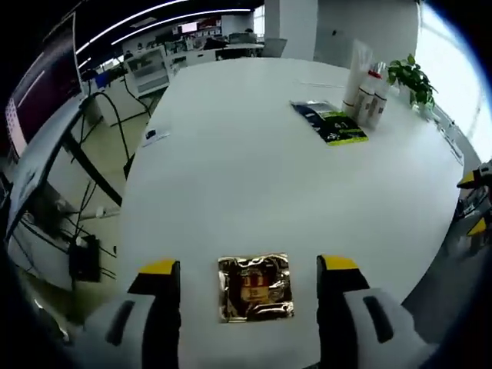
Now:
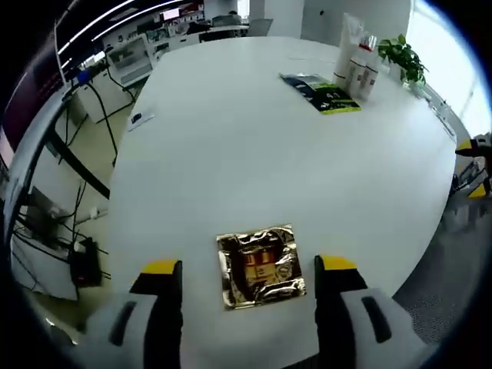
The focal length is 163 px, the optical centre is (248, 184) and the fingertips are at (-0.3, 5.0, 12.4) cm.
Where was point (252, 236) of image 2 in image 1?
[250, 261]
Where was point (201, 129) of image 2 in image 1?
[213, 153]
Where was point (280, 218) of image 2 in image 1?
[277, 246]
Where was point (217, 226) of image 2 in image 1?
[219, 248]
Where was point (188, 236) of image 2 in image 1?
[192, 254]
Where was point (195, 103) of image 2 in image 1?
[209, 126]
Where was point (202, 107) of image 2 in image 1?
[215, 130]
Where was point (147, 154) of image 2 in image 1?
[160, 172]
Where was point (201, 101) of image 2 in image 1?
[214, 125]
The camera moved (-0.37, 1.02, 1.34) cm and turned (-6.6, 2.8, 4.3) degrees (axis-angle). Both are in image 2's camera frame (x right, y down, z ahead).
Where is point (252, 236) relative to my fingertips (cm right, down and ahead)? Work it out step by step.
Match in image 1: (250, 261)
Lens distortion: small
Without the rotation = (250, 261) rotated by (6.6, -2.8, -4.3) degrees = (247, 239)
Disparity in x = 247 - 252 = -5 px, too small to triangulate
Depth ≈ 13.0 cm
Right of the camera ≈ 0.3 cm
Down from the camera ≈ 4.3 cm
Offset = (right, down, depth) - fingertips = (0.3, 4.3, 13.0) - (-0.3, 5.0, 12.4) = (0.6, -0.7, 0.6) cm
Would the fingertips close on that exact spot? maybe
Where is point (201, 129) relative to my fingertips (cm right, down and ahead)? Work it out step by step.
Match in image 1: (213, 153)
Lens distortion: small
Without the rotation = (213, 153) rotated by (6.6, -2.8, -4.3) degrees = (200, 136)
Disparity in y = 136 - 129 = 7 px, too small to triangulate
Depth ≈ 19.9 cm
Right of the camera ≈ -6.2 cm
Down from the camera ≈ -7.3 cm
Offset = (right, down, depth) - fingertips = (-6.2, -7.3, 19.9) - (-0.3, 5.0, 12.4) = (-5.9, -12.3, 7.5) cm
Would the fingertips close on that exact spot? no
